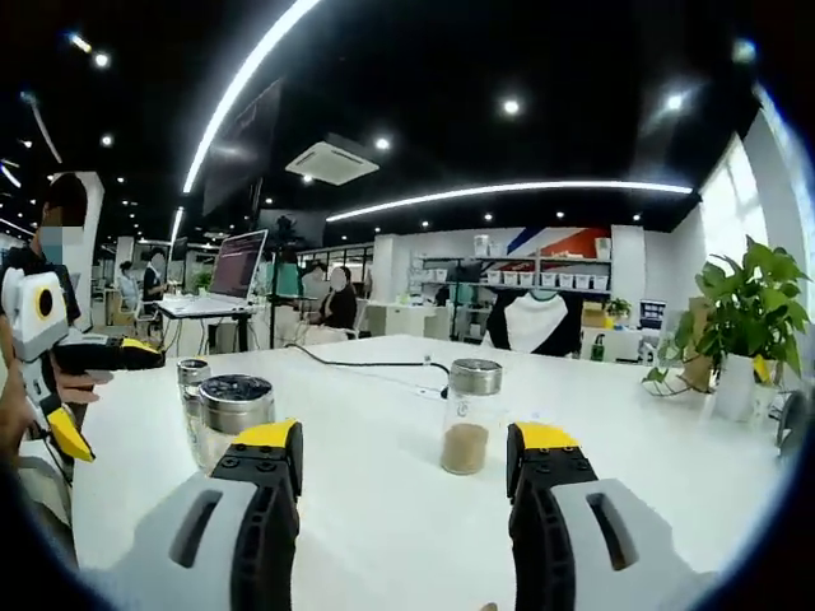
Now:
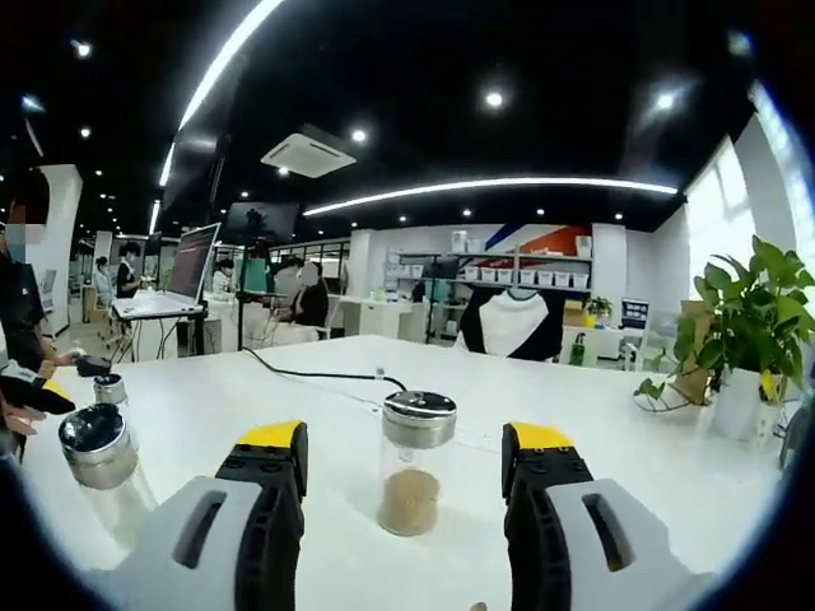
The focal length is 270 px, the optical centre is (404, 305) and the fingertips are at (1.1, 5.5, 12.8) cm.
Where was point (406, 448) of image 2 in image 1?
[462, 404]
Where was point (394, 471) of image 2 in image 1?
[452, 425]
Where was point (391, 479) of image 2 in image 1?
[451, 430]
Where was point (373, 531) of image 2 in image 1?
[436, 474]
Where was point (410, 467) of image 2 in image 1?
[466, 421]
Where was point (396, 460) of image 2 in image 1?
[454, 416]
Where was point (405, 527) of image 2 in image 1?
[464, 467]
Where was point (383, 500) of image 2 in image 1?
[446, 448]
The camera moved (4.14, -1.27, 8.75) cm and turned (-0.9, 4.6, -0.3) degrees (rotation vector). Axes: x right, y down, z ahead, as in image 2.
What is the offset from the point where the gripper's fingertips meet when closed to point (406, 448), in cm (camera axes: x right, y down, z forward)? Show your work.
In image 1: (462, 404)
Lens distortion: too large to triangulate
Depth by eye ~ 16.5 cm
Right of the camera ~ 0.2 cm
Down from the camera ~ 9.8 cm
From the fingertips = (right, down, depth) - fingertips = (0.2, 9.8, 16.5) - (1.1, 5.5, 12.8) = (-0.9, 4.3, 3.7) cm
Between the fingers? no
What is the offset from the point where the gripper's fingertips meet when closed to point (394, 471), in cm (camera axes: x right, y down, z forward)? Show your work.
In image 1: (452, 425)
Lens distortion: too large to triangulate
Depth by eye ~ 17.3 cm
Right of the camera ~ -0.8 cm
Down from the camera ~ 12.4 cm
From the fingertips = (right, down, depth) - fingertips = (-0.8, 12.4, 17.3) - (1.1, 5.5, 12.8) = (-1.9, 6.9, 4.5) cm
Between the fingers? no
